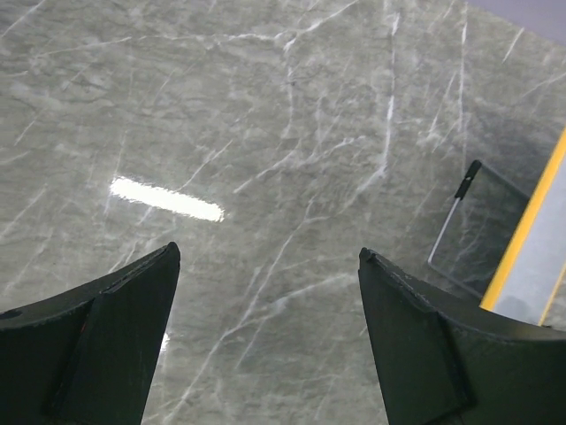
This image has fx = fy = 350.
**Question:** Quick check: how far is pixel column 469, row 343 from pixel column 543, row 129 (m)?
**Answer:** around 0.539 m

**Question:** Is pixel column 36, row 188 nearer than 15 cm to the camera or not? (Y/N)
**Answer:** N

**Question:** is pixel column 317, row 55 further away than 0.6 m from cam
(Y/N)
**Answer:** N

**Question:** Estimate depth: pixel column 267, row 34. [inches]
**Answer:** around 15.6 in

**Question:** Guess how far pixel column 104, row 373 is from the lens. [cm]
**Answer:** around 8.9 cm

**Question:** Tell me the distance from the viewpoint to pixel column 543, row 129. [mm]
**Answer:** around 469 mm

